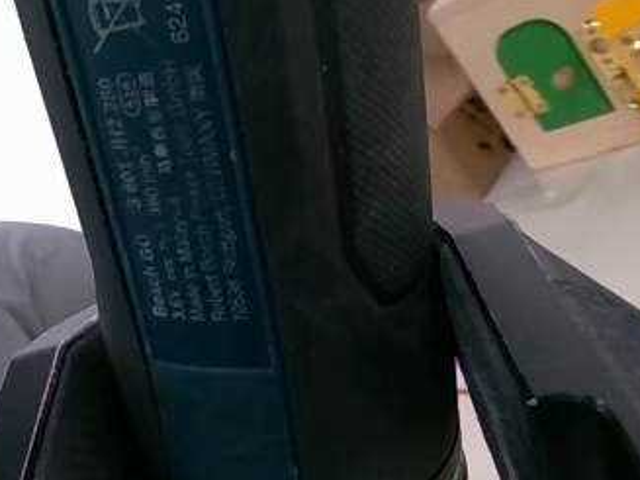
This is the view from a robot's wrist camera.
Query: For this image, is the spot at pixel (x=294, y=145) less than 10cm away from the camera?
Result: yes
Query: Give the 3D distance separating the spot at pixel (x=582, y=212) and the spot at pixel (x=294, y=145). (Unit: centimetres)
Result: about 38.1cm
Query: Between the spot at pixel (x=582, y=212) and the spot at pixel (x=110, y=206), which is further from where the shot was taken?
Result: the spot at pixel (x=582, y=212)
